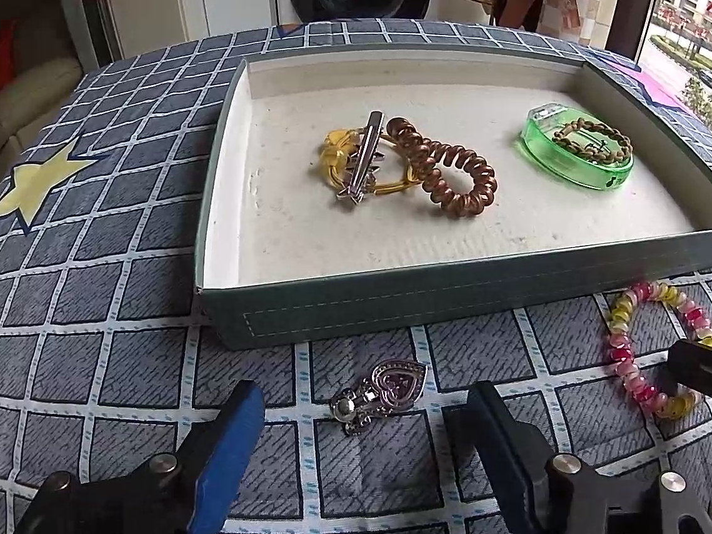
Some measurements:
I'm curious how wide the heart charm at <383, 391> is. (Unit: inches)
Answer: 0.6 inches
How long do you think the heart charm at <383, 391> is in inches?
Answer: 1.4 inches
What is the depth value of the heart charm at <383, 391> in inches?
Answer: 4.8 inches
